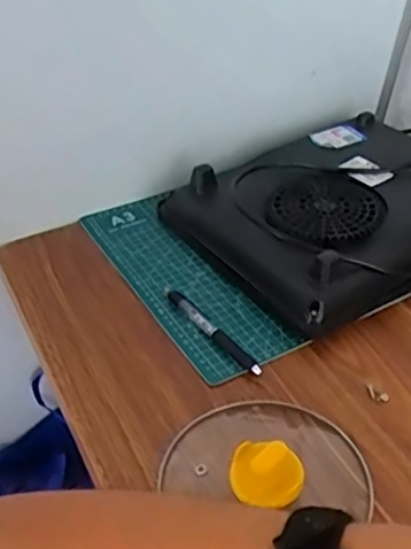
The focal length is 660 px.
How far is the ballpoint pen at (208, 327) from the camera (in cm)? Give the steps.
Edges: (167, 290), (260, 374)
Real size across the view: about 12.2 cm
Size in pixels = sqrt((260 - 167)^2 + (374 - 290)^2) = 125 px
Depth = focal length * real size / size in pixels = 660 * 12.2 / 125 = 64.4 cm
